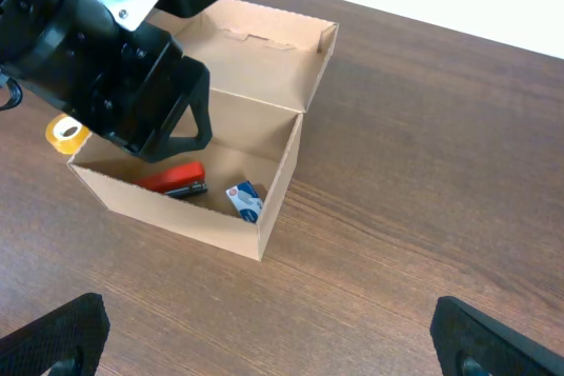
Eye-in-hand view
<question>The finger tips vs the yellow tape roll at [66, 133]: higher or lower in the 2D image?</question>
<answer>lower</answer>
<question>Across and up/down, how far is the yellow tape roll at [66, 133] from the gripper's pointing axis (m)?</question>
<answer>0.269 to the left, 0.051 down</answer>
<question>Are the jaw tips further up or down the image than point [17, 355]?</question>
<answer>up</answer>
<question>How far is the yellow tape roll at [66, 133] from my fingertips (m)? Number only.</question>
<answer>0.450</answer>
